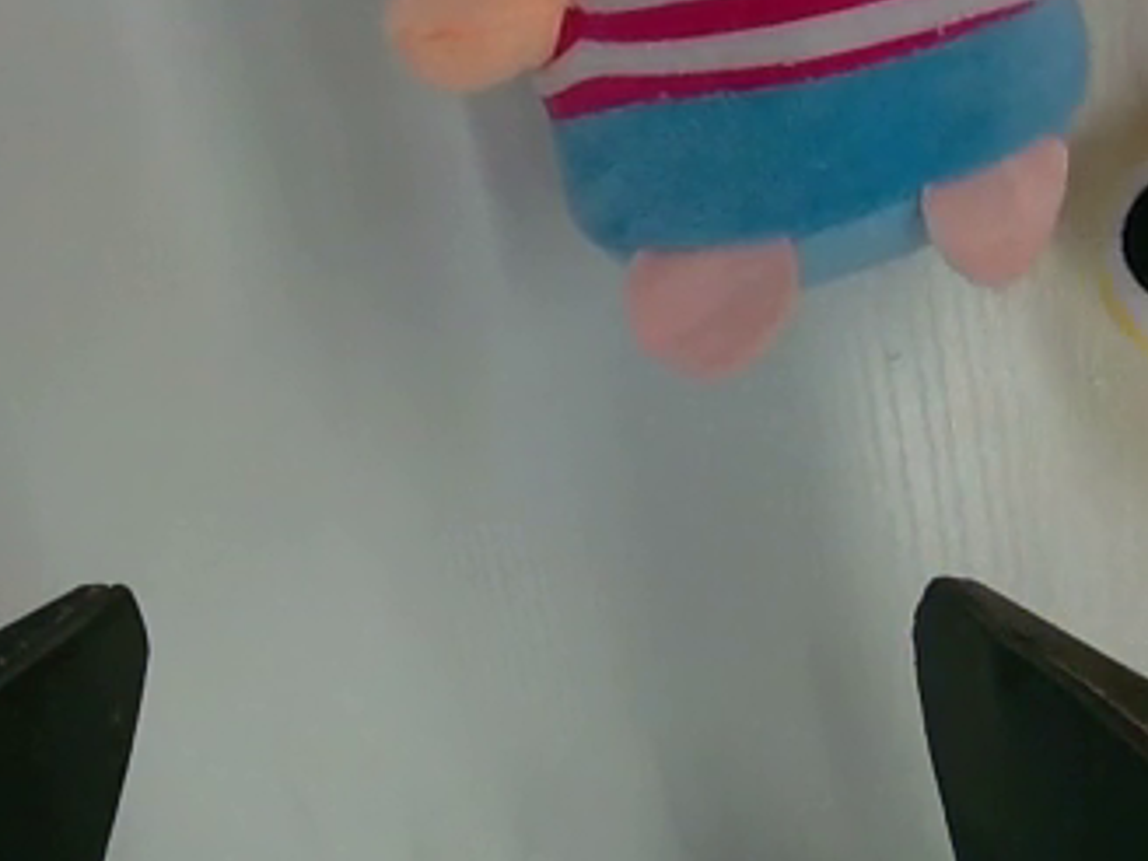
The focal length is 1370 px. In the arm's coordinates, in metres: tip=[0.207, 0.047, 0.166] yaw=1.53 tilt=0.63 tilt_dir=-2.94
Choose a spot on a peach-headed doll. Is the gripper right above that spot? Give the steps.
Peach-headed doll: at (789, 5)
Going straight down, the gripper lands at: (652, 348)
Error right in the picture ≈ 0.026 m
Error up in the picture ≈ 0.067 m
Picture right, in the arm's axes = (cos(yaw), sin(yaw)) = (cos(1.53), sin(1.53)) = (0.041, 0.999)
Picture up, in the arm's axes = (-sin(yaw), cos(yaw)) = (-0.999, 0.041)
Move = error right × picture right + error up × picture up = 0.026 × (0.041, 0.999) + 0.067 × (-0.999, 0.041) = (-0.066, 0.029) m
Target = tip + move = (0.207, 0.047) + (-0.066, 0.029) = (0.141, 0.076) m
Length of the move = √((-0.066)² + 0.029²) = 0.072 m
Lined up (within 0.02 m)? 0.072 ≥ 0.02, so no
